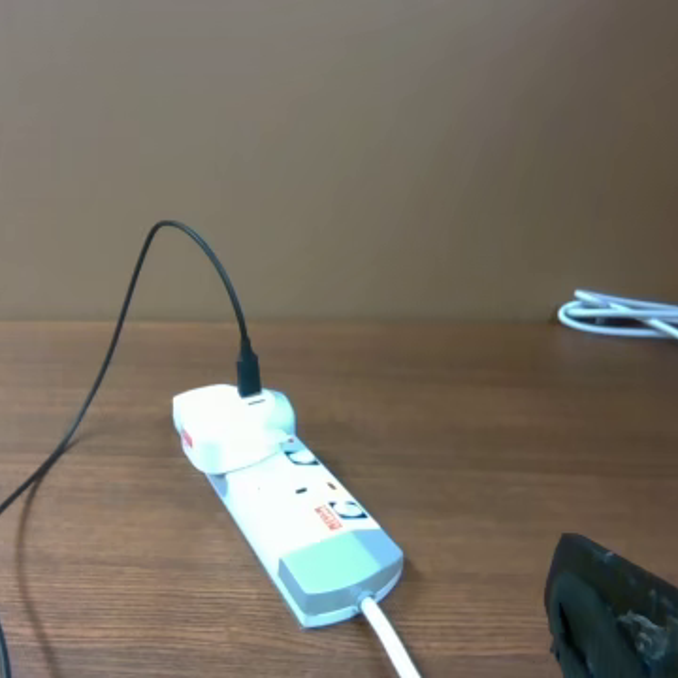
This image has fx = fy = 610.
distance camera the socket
346 millimeters
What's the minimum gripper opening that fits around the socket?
66 millimeters
